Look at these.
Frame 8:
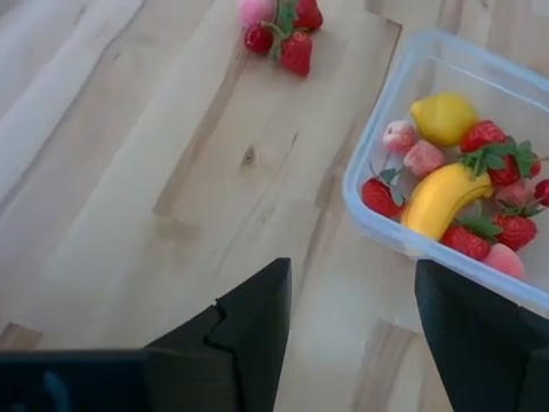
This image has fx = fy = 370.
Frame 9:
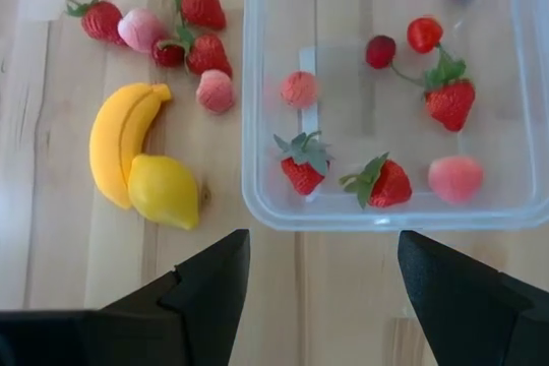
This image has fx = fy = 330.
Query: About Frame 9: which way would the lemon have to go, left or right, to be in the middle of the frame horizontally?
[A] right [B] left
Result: A
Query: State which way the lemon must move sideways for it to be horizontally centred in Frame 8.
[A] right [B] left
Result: B
